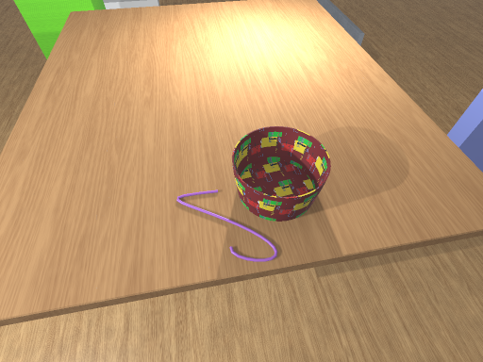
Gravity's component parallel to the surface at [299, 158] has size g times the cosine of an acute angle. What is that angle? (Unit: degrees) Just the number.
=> 8
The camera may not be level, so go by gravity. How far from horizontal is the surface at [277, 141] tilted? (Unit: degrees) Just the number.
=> 84
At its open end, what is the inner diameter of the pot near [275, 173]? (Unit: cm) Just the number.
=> 16.8
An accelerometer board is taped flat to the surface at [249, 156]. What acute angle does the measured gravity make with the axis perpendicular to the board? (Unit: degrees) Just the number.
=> 83
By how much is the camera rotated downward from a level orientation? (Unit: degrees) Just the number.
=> 51
